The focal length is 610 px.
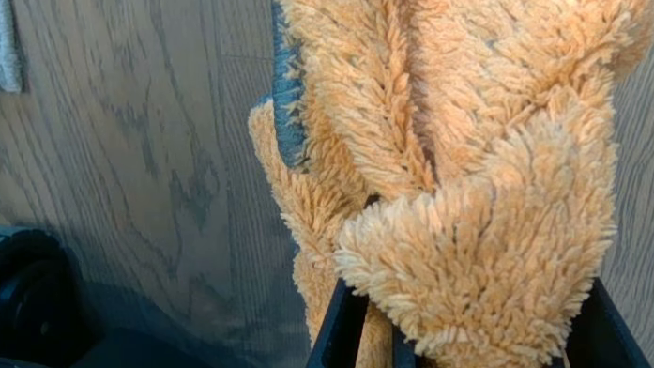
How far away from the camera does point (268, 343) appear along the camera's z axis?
49.1cm

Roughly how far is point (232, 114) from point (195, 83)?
0.101 ft

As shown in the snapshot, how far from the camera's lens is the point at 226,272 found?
0.468 m

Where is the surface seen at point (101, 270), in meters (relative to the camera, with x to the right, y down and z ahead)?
(-0.176, 0.070, 0.503)

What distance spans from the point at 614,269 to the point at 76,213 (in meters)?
0.396

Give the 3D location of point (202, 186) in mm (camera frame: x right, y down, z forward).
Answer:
(-87, 2, 448)

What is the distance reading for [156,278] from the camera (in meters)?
0.490

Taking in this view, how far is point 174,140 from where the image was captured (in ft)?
1.452

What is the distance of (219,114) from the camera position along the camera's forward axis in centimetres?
42.9

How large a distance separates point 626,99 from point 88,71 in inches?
13.88

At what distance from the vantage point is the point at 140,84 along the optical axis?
433 mm

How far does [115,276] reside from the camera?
501 mm

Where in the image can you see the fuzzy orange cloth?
(463, 66)

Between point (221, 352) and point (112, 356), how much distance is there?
82mm

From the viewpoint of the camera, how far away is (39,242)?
1.593ft
